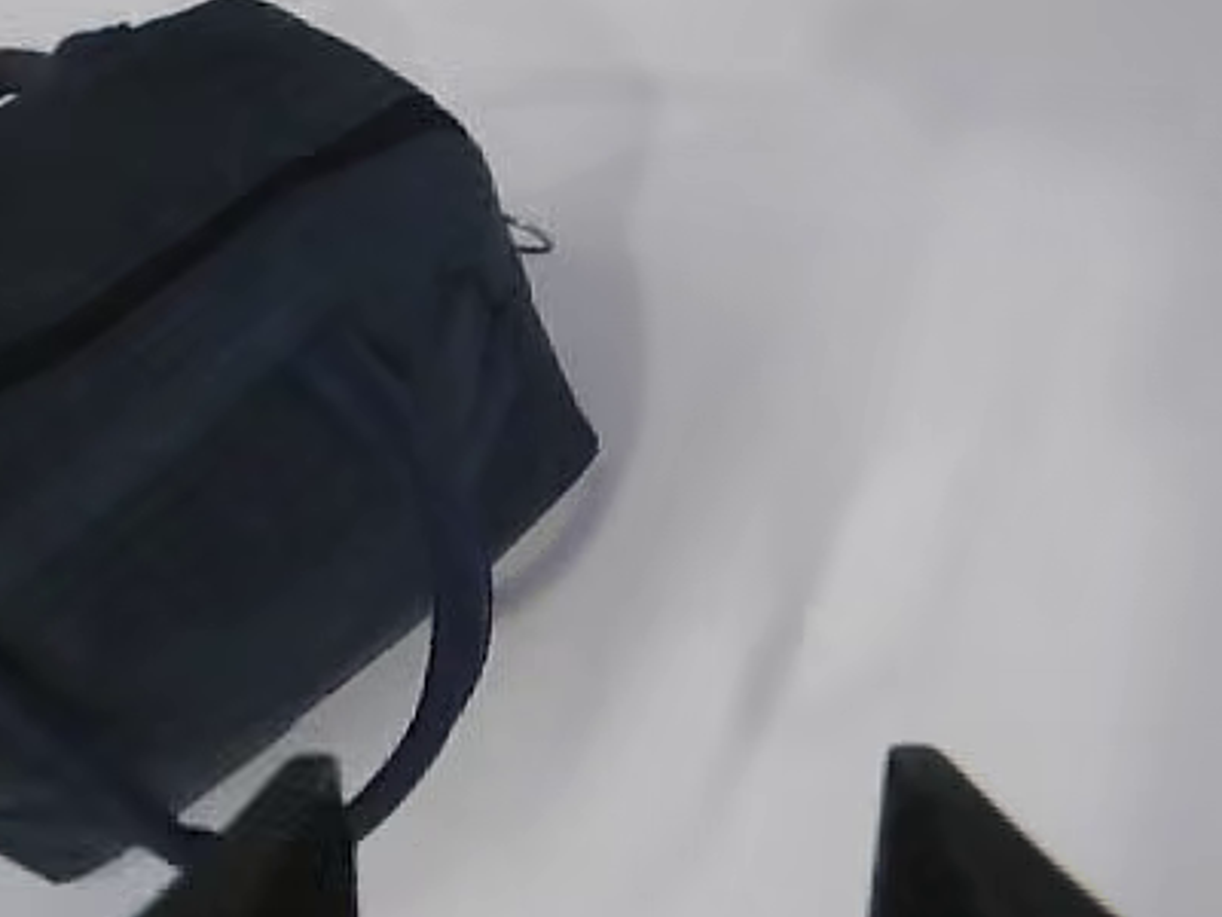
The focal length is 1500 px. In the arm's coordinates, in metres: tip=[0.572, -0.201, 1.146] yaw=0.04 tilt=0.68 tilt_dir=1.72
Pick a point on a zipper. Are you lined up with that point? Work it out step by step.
Zipper: pixel (32, 368)
Going straight down, the gripper lands at: (688, 907)
Offset right in the picture ≈ -0.145 m
Offset up in the picture ≈ 0.123 m
Picture right, in the arm's axes = (cos(yaw), sin(yaw)) = (cos(0.04), sin(0.04)) = (0.999, 0.040)
Picture up, in the arm's axes = (-sin(yaw), cos(yaw)) = (-0.040, 0.999)
Move = offset right · picture right + offset up · picture up = -0.145 · (0.999, 0.040) + 0.123 · (-0.040, 0.999) = (-0.150, 0.117) m
New position = tip + move = (0.572, -0.201) + (-0.150, 0.117) = (0.422, -0.084) m
Distance to move = √((-0.150)² + 0.117²) = 0.190 m
Lined up (within 0.02 m)? 0.190 ≥ 0.02, so no
